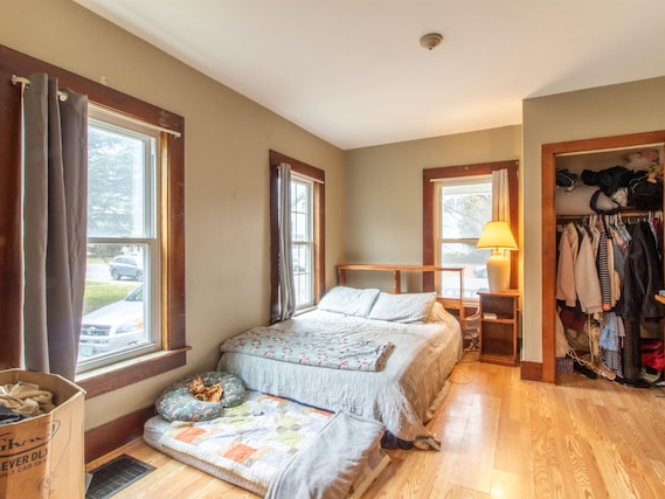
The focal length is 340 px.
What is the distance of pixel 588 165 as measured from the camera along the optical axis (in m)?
3.18

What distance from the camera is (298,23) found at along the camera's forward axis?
199cm

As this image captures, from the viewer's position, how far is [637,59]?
7.59 ft

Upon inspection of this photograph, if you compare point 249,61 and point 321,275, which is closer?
point 249,61

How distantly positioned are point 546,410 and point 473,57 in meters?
2.53

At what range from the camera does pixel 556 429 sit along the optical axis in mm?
2144

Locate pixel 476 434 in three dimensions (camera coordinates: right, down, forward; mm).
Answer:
(910, 1167, 2127)

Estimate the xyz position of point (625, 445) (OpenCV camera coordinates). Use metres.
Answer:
(1.71, 1.15, 1.94)

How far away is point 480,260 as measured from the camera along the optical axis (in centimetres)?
385

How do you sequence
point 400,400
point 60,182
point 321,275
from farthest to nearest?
point 321,275 → point 400,400 → point 60,182

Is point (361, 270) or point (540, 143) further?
point (361, 270)

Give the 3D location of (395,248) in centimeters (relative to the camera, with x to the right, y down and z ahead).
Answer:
(80, -1, 427)

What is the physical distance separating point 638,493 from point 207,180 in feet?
10.2

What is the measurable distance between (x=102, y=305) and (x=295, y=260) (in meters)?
1.98

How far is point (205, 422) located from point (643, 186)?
148 inches

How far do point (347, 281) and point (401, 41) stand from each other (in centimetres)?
297

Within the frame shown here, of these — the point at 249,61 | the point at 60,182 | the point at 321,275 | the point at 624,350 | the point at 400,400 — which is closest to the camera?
the point at 60,182

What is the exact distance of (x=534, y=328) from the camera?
2915 mm

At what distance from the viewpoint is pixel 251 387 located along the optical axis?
2.47m

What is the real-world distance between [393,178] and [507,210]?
1.39 meters

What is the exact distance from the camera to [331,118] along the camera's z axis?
11.4 feet

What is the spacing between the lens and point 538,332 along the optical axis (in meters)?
2.90

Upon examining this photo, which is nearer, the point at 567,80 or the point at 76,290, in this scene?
the point at 76,290
